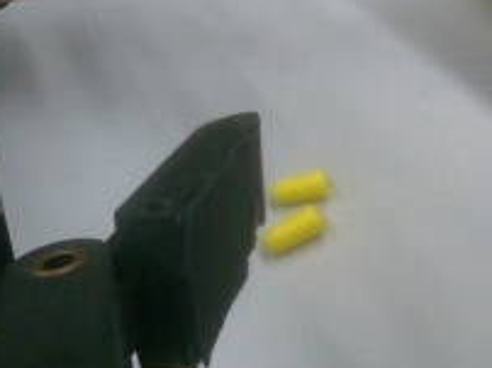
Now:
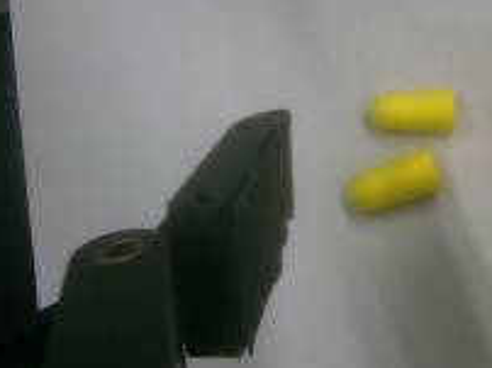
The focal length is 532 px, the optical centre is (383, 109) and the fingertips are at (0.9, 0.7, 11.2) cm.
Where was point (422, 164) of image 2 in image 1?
[310, 216]
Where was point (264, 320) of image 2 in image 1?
[222, 332]
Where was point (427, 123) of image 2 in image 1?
[308, 193]
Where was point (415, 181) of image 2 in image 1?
[307, 227]
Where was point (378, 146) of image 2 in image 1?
[279, 217]
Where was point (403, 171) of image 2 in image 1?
[297, 222]
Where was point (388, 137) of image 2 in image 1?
[282, 209]
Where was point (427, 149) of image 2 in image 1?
[311, 207]
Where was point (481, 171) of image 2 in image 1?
[354, 220]
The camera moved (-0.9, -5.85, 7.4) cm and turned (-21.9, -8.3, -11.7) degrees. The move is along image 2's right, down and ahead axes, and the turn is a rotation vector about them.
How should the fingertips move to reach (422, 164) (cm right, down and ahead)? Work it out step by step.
Match in image 1: (310, 216)
Lens distortion: small
Without the rotation = (310, 216) rotated by (21.9, 8.3, 11.7) degrees = (389, 2)
Shift in y = 2 - 164 = -162 px
Pixels from centre = 2 - 109 = -107 px
Depth = (focal length * move down - pixels from centre * move ahead) / shift = (532 * (-5.85) - (-107) * 7.4) / (-162) = (-3112.2 - (-791.8)) / (-162) = -2320.4 / (-162) = 14.3 cm
Right of the camera = (x - centre x) * depth / focal length = (422 - 383) * 14.3 / 532 = 1.0 cm
Down from the camera = (y - centre y) * depth / focal length = (164 - 109) * 14.3 / 532 = 1.5 cm
Offset = (right, down, depth) - fingertips = (1.0, 1.5, 14.3) - (0.9, 0.7, 11.2) = (0.1, 0.8, 3.1) cm
Would closing now pinch that exact spot? no
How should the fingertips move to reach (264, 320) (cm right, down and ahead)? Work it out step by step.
Match in image 1: (222, 332)
Lens distortion: small
Without the rotation = (222, 332) rotated by (21.9, 8.3, 11.7) degrees = (294, 89)
Shift in y = 89 - 320 = -231 px
Pixels from centre = 89 - 109 = -20 px
Depth = (focal length * move down - pixels from centre * move ahead) / shift = (532 * (-5.85) - (-20) * 7.4) / (-231) = (-3112.2 - (-148)) / (-231) = -2964.2 / (-231) = 12.8 cm
Right of the camera = (x - centre x) * depth / focal length = (264 - 383) * 12.8 / 532 = -2.9 cm
Down from the camera = (y - centre y) * depth / focal length = (320 - 109) * 12.8 / 532 = 5.1 cm
Offset = (right, down, depth) - fingertips = (-2.9, 5.1, 12.8) - (0.9, 0.7, 11.2) = (-3.8, 4.4, 1.6) cm
Would closing now pinch that exact spot? no
